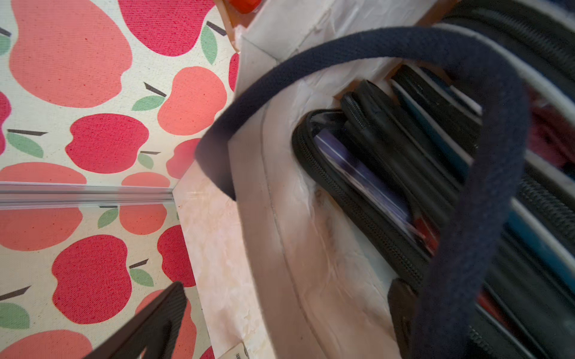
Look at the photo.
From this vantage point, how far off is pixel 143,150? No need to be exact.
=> 51 cm or so.
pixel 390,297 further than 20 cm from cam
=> no
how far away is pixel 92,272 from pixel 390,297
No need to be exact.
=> Roughly 62 cm in a straight line.
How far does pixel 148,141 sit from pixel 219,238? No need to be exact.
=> It comes to 29 cm.
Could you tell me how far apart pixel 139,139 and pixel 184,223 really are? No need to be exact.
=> That's roughly 24 cm.
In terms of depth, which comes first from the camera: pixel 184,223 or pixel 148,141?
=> That's pixel 148,141.
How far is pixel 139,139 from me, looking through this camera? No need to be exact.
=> Close to 48 cm.
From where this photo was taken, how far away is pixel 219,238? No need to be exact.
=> About 49 cm.
